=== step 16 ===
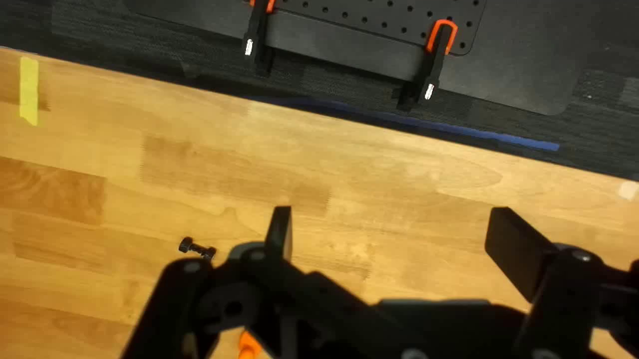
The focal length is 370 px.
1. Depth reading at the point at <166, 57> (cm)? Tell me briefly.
Close to 131.0 centimeters.
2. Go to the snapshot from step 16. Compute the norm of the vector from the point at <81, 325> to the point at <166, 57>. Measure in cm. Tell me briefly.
Just about 100.7 centimeters.
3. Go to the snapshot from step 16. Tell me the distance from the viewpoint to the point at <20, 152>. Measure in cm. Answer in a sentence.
I'd estimate 52.1 centimeters.
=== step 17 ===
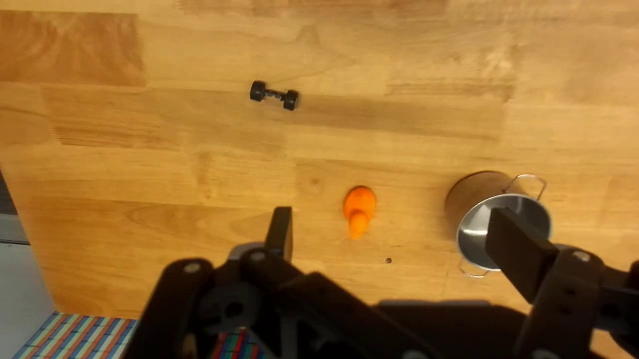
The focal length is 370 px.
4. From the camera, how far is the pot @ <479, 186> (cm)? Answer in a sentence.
I'd say 39.9 centimeters.
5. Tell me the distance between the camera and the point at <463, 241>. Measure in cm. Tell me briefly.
Depth: 43.0 centimeters.
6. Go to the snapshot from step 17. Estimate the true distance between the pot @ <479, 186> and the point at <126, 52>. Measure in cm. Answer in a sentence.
I get 41.3 centimeters.
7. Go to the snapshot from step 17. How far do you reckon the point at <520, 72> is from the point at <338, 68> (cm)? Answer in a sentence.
They're about 18.7 centimeters apart.
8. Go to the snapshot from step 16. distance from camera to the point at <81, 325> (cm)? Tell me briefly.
Around 58.1 centimeters.
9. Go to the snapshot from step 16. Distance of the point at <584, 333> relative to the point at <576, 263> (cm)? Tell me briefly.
Close to 4.2 centimeters.
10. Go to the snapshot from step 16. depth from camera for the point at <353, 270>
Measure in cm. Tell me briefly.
About 54.0 centimeters.
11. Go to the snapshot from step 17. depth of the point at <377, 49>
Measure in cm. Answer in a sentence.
I'd estimate 37.7 centimeters.
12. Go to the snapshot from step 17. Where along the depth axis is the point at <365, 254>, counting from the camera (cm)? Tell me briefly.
Roughly 49.2 centimeters.
